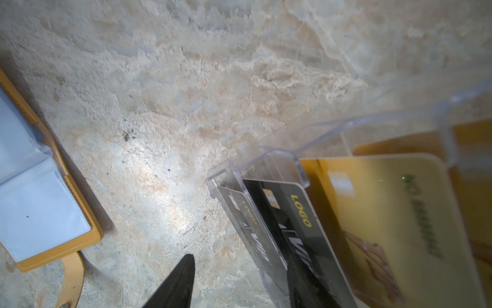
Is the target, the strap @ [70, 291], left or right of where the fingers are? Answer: I'm going with left.
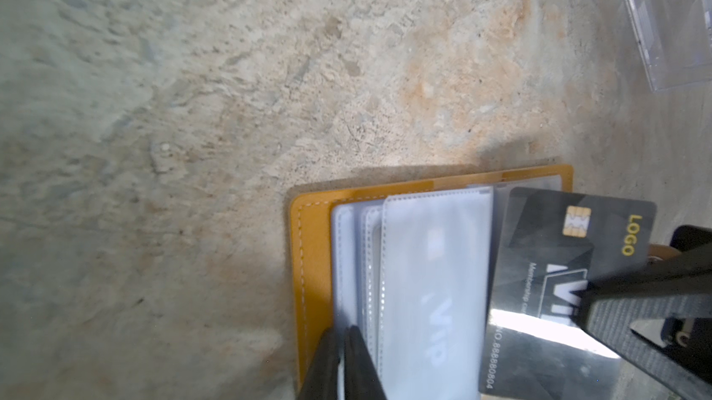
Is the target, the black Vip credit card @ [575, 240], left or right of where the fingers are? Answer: I'm going with right.
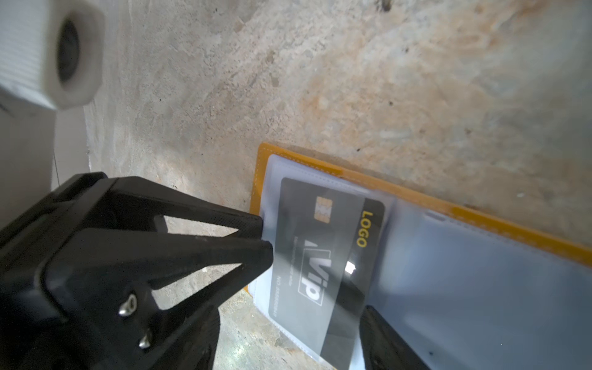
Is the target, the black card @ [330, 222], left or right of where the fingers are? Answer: I'm going with right.
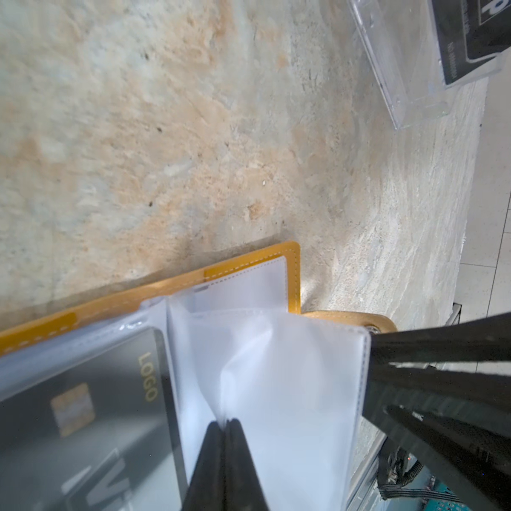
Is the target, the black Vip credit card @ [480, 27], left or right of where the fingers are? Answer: I'm going with right.
